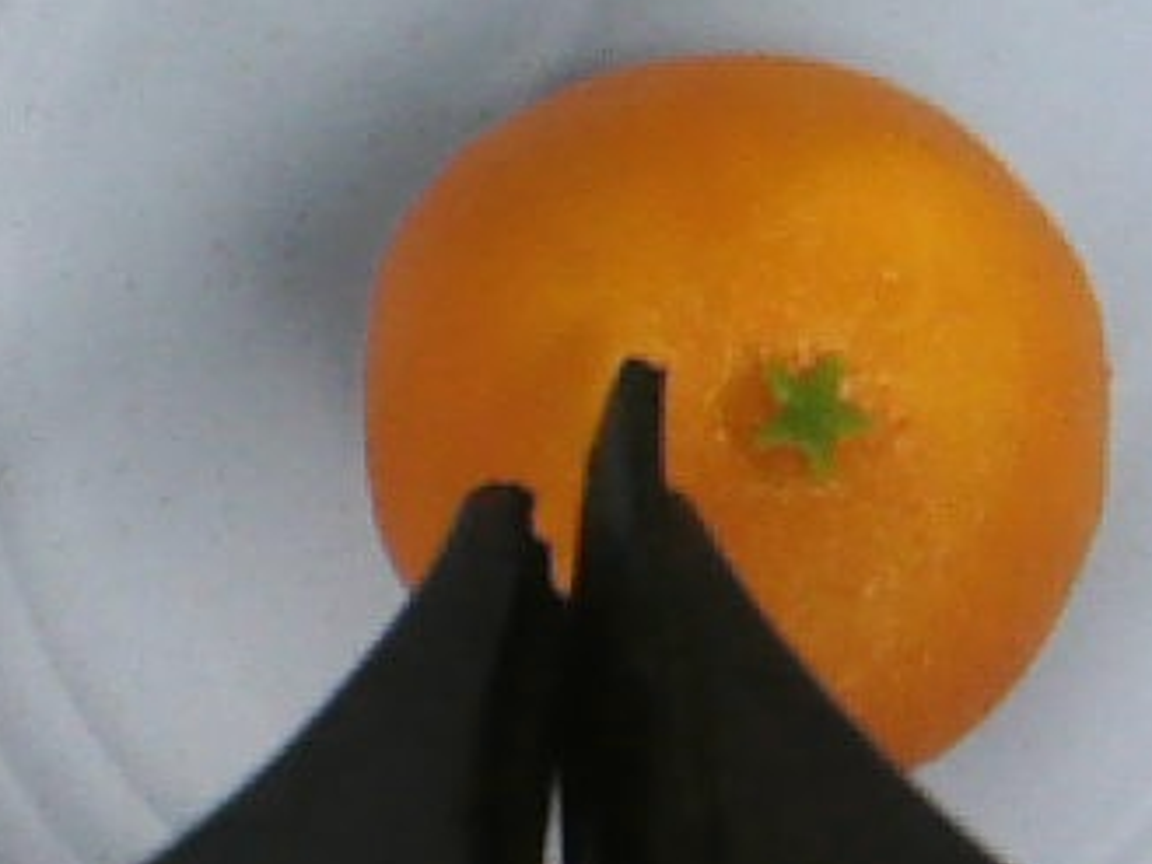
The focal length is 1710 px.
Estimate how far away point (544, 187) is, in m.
0.16
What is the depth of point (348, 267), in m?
0.21
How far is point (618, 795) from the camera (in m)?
0.10
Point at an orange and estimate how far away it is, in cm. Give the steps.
Location: (866, 316)
Edge pixels: (398, 235), (1102, 501)
Apparent size = √((1102 - 398)² + (501 - 235)²) = 753 px
Physical size ≈ 7.2 cm
Distance from the camera = focal length × physical size / apparent size = 1710 × 7.2 / 753 = 16.4 cm
